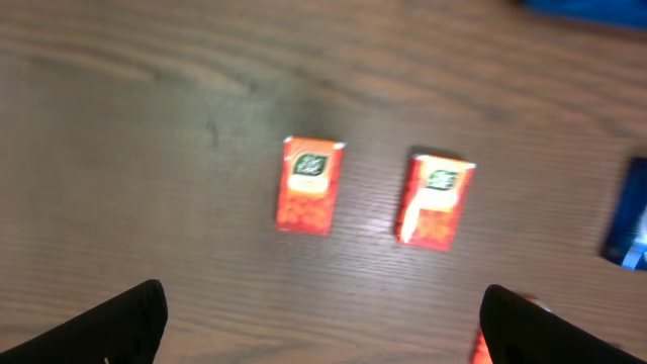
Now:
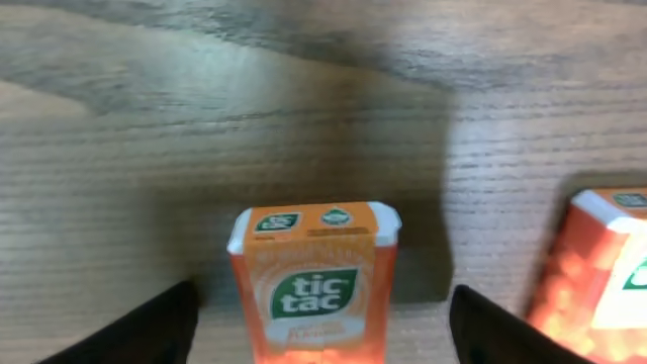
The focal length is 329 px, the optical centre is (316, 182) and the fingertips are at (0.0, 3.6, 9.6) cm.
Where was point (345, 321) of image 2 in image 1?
[320, 181]
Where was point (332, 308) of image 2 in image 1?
[316, 173]
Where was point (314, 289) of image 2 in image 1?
[310, 163]
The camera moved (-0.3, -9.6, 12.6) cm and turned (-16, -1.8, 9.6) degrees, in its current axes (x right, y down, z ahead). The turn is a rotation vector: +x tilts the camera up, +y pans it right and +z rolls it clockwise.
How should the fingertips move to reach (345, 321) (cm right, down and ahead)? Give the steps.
Same point in image 1: (320, 181)
Lens distortion: small
Corrected for the turn = (320, 181) rotated by (16, 1.8, -9.6) degrees = (323, 85)
Parallax in y = 85 - 321 = -236 px
Pixels from centre = 85 - 182 = -97 px
Depth = (focal length * move down - pixels from centre * move ahead) / parallax = (329 * (-9.6) - (-97) * 12.6) / (-236) = (-3158.4 - (-1222.2)) / (-236) = -1936.2 / (-236) = 8.2 cm
Right of the camera = (x - centre x) * depth / focal length = (345 - 316) * 8.2 / 329 = 0.7 cm
Down from the camera = (y - centre y) * depth / focal length = (321 - 182) * 8.2 / 329 = 3.5 cm
From the fingertips = (right, down, depth) - fingertips = (0.7, 3.5, 8.2) - (0.0, 3.6, 9.6) = (0.7, -0.1, -1.4) cm
Between the fingers? yes
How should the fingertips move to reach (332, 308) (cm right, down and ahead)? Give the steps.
Same point in image 1: (316, 173)
Lens distortion: small
Corrected for the turn = (316, 173) rotated by (16, 1.8, -9.6) degrees = (317, 78)
Parallax in y = 78 - 308 = -230 px
Pixels from centre = 78 - 182 = -104 px
Depth = (focal length * move down - pixels from centre * move ahead) / parallax = (329 * (-9.6) - (-104) * 12.6) / (-230) = (-3158.4 - (-1310.4)) / (-230) = -1848 / (-230) = 8.0 cm
Right of the camera = (x - centre x) * depth / focal length = (332 - 316) * 8.0 / 329 = 0.4 cm
Down from the camera = (y - centre y) * depth / focal length = (308 - 182) * 8.0 / 329 = 3.1 cm
From the fingertips = (right, down, depth) - fingertips = (0.4, 3.1, 8.0) - (0.0, 3.6, 9.6) = (0.4, -0.5, -1.6) cm
Between the fingers? maybe
